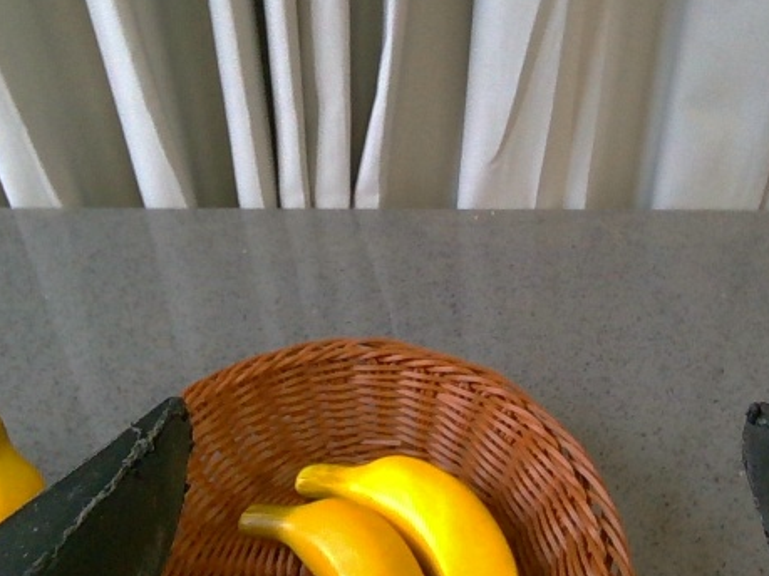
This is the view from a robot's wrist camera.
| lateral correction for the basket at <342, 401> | left: 0.048 m |
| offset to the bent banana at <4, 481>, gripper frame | left: 0.193 m, then down: 0.163 m, then forward: 0.134 m |
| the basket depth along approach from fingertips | 0.213 m |
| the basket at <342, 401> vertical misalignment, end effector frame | down: 0.182 m |
